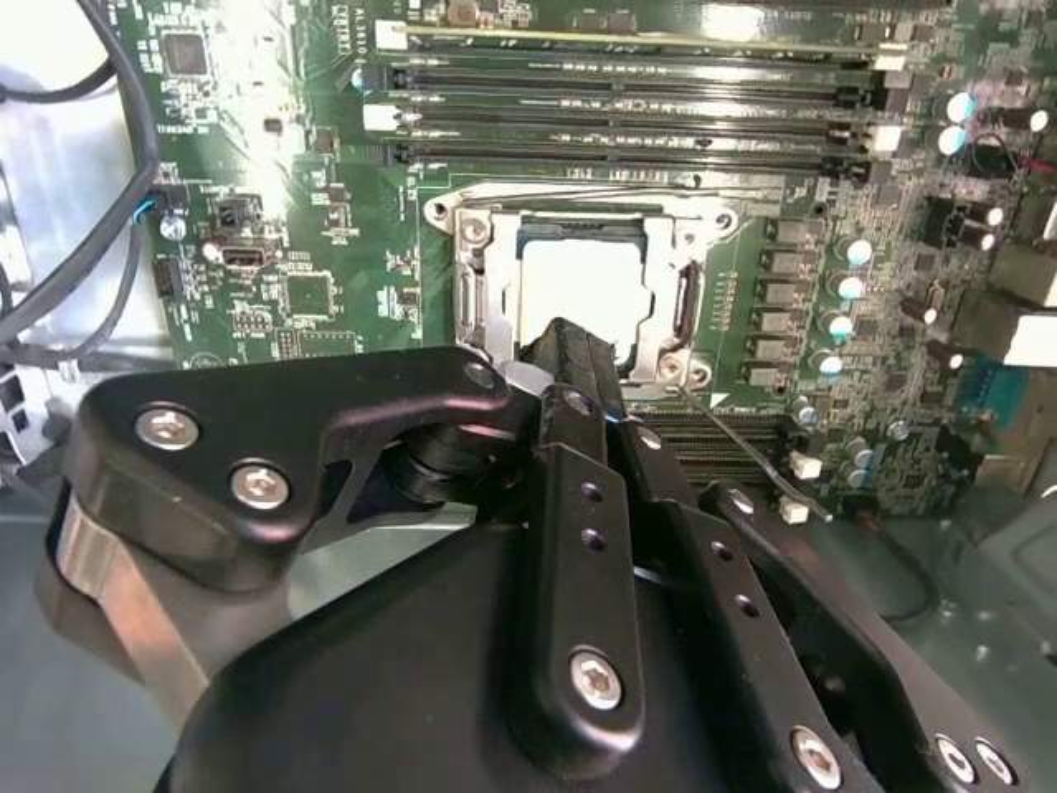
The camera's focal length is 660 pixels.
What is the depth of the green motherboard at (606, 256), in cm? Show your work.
Real size: about 28.9 cm
Opposite edges: (156, 256), (993, 256)
Size in pixels = 993 - 156 = 837 px
Distance = focal length * real size / size in pixels = 660 * 28.9 / 837 = 22.8 cm
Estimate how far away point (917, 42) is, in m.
0.197
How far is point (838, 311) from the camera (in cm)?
23.0
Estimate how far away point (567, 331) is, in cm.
15.9
